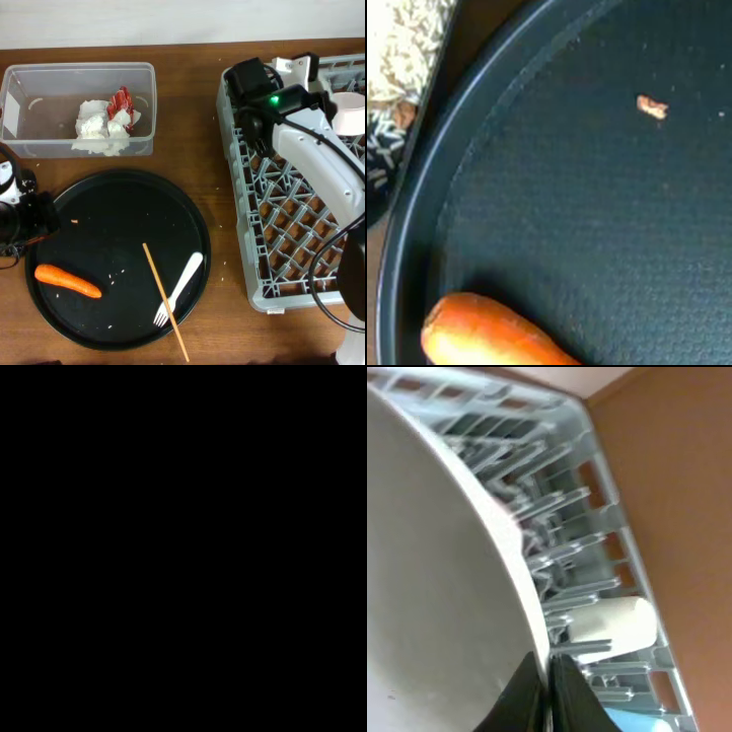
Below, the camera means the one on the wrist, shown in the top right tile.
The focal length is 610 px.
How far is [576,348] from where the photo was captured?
26.3 centimetres

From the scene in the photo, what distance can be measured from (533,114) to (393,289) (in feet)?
0.29

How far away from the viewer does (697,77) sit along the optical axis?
0.25 metres

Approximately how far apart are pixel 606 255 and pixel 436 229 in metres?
0.07

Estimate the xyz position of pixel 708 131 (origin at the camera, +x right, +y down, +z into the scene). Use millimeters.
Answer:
(68, -22, 254)

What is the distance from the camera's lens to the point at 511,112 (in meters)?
0.25

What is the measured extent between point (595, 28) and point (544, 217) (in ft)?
0.26

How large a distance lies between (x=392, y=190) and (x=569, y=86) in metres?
0.08

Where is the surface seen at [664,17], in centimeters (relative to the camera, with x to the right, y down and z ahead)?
(4.7, -6.7, 24.8)

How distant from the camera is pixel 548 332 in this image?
26.1 cm

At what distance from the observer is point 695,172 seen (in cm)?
25.6

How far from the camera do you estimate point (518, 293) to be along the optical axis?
0.849 ft

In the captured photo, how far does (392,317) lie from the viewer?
0.24 meters

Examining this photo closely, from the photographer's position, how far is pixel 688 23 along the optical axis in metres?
0.25

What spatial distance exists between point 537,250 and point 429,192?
5.1cm

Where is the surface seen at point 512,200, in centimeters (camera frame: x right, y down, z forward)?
(-1.4, 0.8, 25.4)

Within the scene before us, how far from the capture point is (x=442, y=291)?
0.838 ft

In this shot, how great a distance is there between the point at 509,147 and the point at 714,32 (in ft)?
0.32
